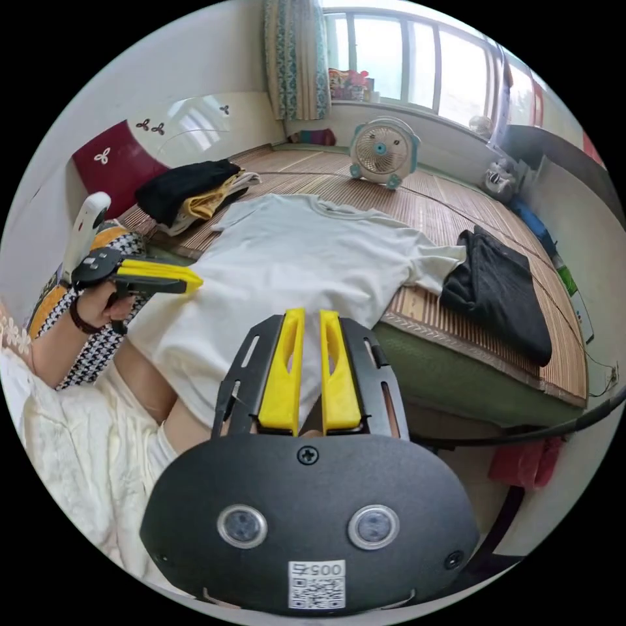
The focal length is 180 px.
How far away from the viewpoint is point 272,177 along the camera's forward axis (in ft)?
2.694

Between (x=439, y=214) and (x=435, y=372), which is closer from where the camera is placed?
(x=435, y=372)

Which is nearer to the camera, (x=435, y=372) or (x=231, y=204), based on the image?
(x=435, y=372)

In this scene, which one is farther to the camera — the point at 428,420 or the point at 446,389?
the point at 428,420

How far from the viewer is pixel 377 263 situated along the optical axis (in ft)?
1.390

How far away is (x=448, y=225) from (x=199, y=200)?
91.4 centimetres

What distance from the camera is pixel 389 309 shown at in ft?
1.163

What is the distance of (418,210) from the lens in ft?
1.897

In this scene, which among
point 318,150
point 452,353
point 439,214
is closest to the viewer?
point 452,353

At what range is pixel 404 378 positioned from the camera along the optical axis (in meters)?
0.347

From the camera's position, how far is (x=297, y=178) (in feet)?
2.503

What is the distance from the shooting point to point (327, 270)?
41.7 centimetres

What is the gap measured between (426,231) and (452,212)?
0.319 meters

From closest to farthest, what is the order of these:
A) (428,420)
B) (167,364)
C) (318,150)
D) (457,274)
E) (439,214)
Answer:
(167,364)
(457,274)
(439,214)
(428,420)
(318,150)

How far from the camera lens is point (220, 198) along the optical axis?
560mm

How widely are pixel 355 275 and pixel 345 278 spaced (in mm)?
26

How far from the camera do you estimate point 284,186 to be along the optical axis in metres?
0.696

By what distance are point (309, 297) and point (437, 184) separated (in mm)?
1287

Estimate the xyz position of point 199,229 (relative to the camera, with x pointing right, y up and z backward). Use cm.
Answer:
(-42.8, 32.3, -55.9)

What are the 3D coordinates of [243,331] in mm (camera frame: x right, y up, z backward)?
(-101, -22, -247)

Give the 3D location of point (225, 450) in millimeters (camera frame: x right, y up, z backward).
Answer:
(-28, -42, -44)

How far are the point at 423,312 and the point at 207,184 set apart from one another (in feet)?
2.509

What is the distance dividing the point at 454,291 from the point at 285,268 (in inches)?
15.51
